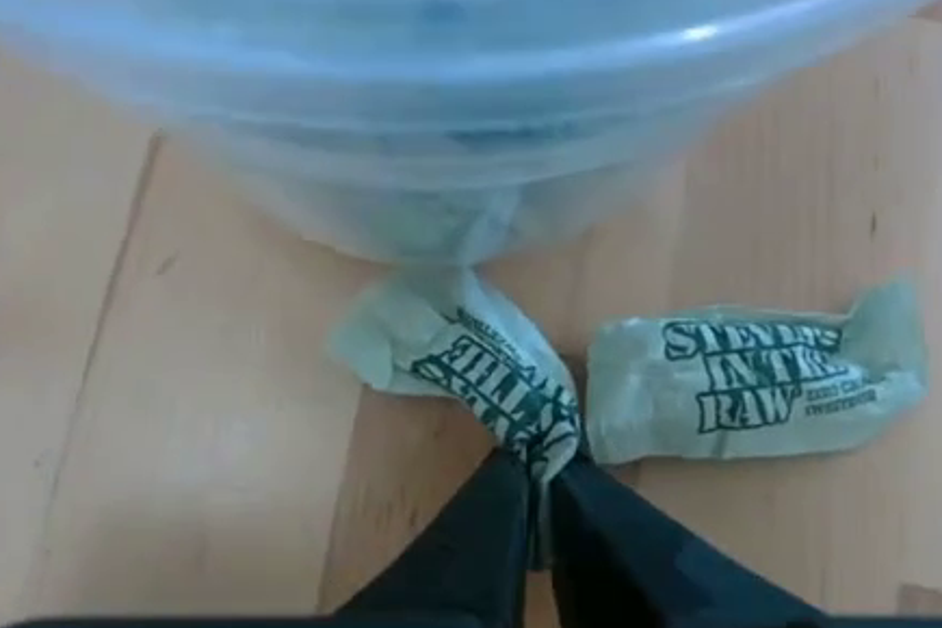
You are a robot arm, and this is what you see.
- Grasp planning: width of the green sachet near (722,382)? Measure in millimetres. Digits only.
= 23
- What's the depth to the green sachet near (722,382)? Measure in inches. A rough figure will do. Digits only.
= 4
